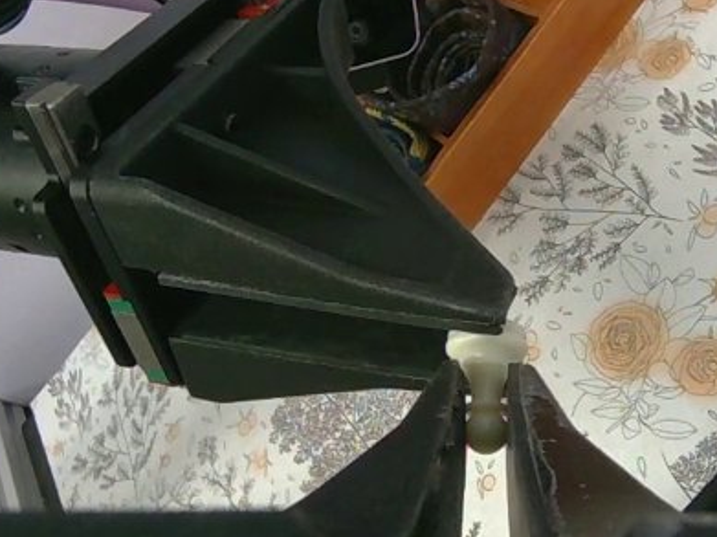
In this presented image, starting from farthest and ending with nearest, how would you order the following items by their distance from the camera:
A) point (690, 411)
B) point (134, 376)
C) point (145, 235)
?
point (134, 376)
point (690, 411)
point (145, 235)

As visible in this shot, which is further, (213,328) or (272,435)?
(272,435)

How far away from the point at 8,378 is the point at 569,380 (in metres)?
0.53

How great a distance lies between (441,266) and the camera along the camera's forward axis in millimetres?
154

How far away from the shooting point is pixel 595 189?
39.8 cm

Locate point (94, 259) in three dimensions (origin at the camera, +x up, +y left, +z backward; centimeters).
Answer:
(0.2, 5.5, -18.1)

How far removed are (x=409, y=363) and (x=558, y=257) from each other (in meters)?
0.25

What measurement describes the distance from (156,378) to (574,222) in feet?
0.85

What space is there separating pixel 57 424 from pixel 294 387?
1.666 feet

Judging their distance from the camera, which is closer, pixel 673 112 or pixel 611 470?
pixel 611 470

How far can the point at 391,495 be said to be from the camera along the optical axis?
0.08 metres

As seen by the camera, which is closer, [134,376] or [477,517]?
[477,517]

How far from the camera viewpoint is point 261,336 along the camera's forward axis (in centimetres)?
17.7

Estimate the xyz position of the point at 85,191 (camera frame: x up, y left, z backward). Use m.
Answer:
(0.015, 0.051, -0.163)

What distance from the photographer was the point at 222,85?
0.19m

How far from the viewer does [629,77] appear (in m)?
0.41

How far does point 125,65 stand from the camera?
0.600ft

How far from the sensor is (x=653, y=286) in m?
0.35

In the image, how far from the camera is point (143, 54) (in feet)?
0.62

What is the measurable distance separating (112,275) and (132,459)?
409mm

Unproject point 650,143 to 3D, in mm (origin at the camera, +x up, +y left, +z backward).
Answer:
(64, -148, -387)

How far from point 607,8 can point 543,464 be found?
38.6 cm

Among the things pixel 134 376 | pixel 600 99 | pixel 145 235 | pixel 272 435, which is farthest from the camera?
pixel 134 376
